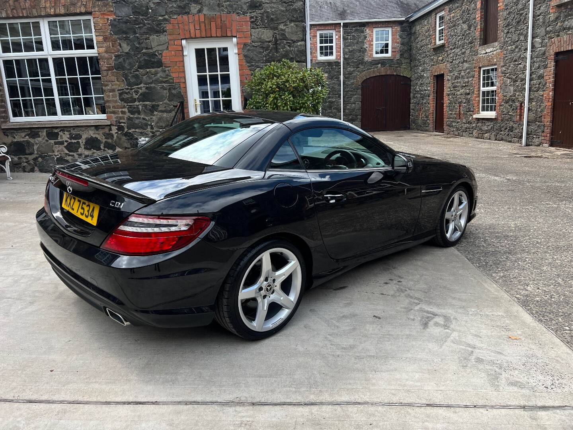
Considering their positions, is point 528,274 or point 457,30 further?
point 457,30

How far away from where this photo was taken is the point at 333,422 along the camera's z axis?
2.23 meters

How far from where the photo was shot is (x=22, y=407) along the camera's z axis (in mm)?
2316

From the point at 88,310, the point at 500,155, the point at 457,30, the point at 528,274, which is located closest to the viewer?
the point at 88,310

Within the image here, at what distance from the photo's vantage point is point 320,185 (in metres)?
3.21

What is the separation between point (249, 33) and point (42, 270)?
630 cm

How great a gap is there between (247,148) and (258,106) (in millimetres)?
5325

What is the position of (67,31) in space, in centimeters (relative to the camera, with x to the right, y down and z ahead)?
(-436, -365, 902)

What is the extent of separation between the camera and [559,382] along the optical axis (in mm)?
2512

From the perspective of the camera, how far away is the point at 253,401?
237cm

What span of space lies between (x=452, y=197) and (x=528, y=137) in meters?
11.6

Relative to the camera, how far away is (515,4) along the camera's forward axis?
1442 centimetres

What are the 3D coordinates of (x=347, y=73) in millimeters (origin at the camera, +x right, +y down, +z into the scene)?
(3191, -7438, 23859)

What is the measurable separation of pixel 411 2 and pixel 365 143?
79.8ft

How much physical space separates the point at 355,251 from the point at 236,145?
4.04ft

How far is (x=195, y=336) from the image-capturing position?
3.01m

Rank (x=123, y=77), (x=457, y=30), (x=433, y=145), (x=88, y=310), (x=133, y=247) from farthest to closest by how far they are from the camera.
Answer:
(x=457, y=30), (x=433, y=145), (x=123, y=77), (x=88, y=310), (x=133, y=247)

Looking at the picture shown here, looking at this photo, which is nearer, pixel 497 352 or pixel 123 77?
pixel 497 352

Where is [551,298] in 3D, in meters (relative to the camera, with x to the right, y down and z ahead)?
(2.06, 0.65, 3.52)

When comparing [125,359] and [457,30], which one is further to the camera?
[457,30]

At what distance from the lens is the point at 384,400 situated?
238 cm

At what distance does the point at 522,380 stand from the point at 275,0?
8.01 metres

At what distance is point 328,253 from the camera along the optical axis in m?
3.29
